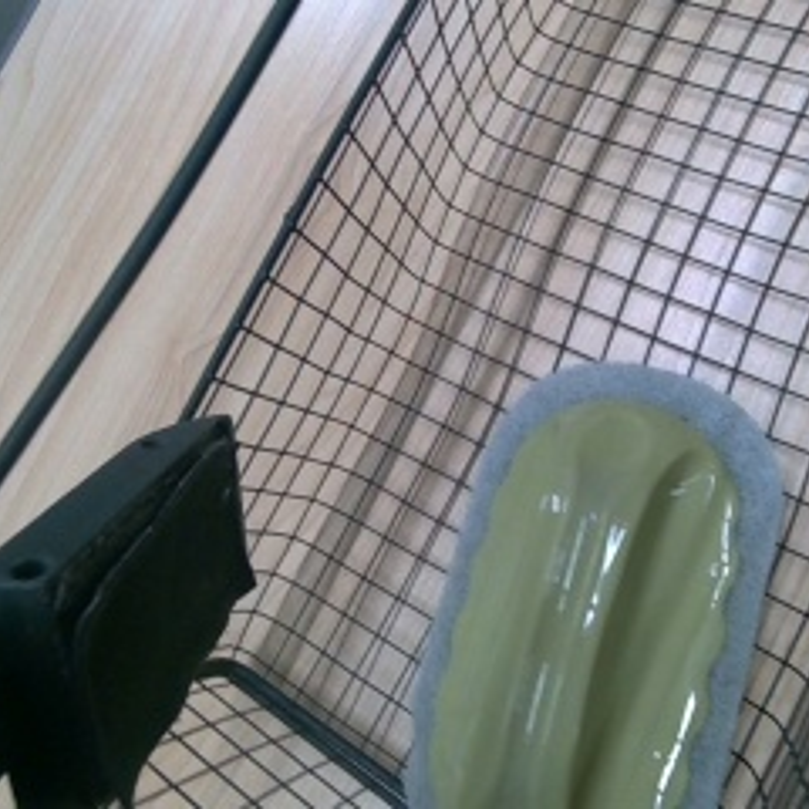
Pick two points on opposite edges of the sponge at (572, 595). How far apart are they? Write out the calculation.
True span ≈ 7.4 cm
Opposite edges: (452, 568), (754, 637)
Span in pixels = √((754 - 452)² + (637 - 568)²) = 310 px
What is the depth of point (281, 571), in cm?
23.4
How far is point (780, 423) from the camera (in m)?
0.201
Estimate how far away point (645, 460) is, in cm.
16.8
